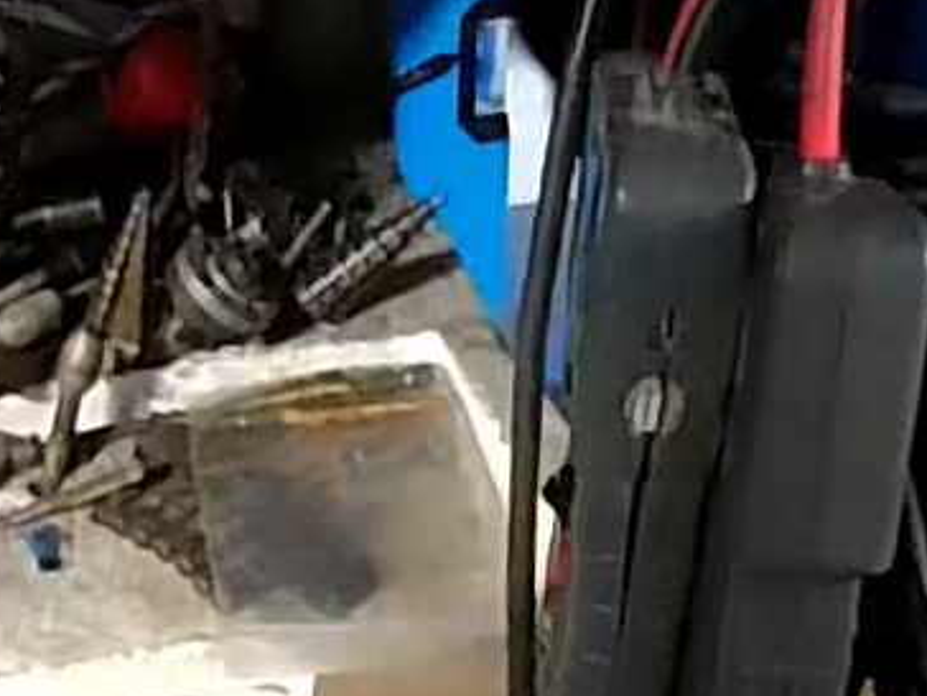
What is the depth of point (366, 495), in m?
0.37
